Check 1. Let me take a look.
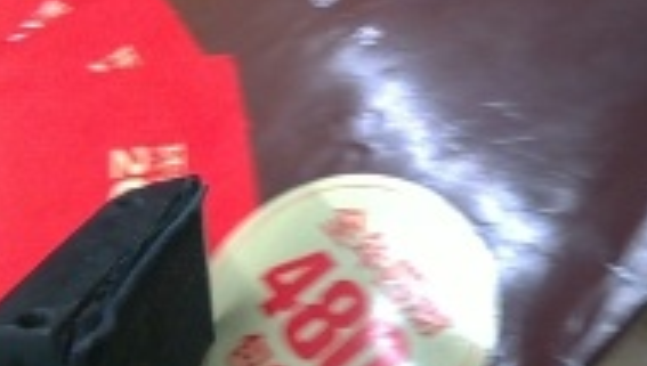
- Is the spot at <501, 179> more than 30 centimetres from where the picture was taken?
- no
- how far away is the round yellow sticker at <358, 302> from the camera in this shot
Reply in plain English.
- From where the picture was taken, the round yellow sticker at <358, 302> is about 10 centimetres away.
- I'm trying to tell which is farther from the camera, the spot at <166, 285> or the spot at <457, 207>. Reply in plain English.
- Of the spot at <166, 285> and the spot at <457, 207>, the more remote from the camera is the spot at <457, 207>.
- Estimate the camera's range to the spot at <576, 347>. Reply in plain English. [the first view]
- The distance from the camera to the spot at <576, 347> comes out to 9 centimetres.
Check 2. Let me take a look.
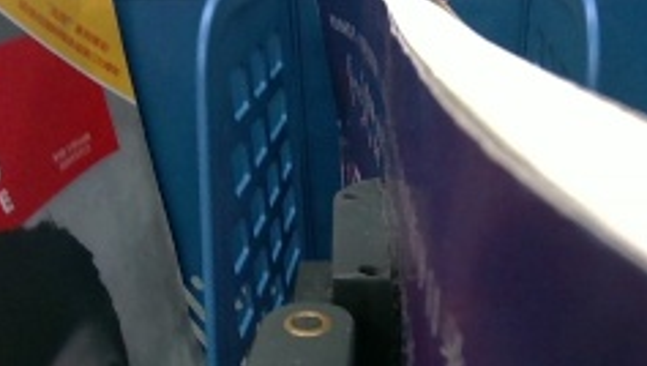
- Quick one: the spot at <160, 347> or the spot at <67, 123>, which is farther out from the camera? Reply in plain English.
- Between the spot at <67, 123> and the spot at <160, 347>, the greater distance from the camera belongs to the spot at <160, 347>.
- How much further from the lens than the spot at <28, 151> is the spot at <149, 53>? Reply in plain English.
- Subtracting the depth of the spot at <28, 151> from that of the spot at <149, 53> gives 4 centimetres.
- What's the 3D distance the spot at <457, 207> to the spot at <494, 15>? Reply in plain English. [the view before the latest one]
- The vector from the spot at <457, 207> to the spot at <494, 15> has a length of 4 centimetres.
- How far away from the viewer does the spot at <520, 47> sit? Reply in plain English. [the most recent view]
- The spot at <520, 47> is at a depth of 20 centimetres.
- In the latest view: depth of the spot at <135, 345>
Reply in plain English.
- As far as I can tell, the spot at <135, 345> is 23 centimetres from the camera.
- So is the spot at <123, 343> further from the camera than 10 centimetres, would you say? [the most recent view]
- yes
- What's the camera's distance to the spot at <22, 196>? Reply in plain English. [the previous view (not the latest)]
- Looking through the camera, the spot at <22, 196> is about 13 centimetres away.
